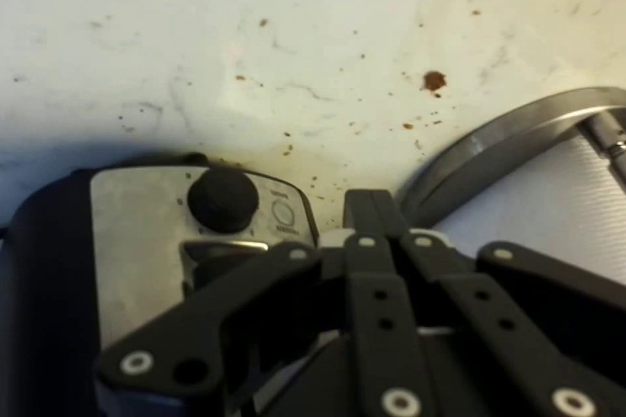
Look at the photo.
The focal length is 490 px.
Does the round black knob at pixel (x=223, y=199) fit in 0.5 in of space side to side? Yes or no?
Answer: No.
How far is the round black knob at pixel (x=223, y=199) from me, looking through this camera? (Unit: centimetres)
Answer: ~20 cm.
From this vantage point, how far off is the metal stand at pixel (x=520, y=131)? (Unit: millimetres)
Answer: ~268 mm.
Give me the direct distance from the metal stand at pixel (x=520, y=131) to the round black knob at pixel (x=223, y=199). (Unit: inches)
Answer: ~7 in.
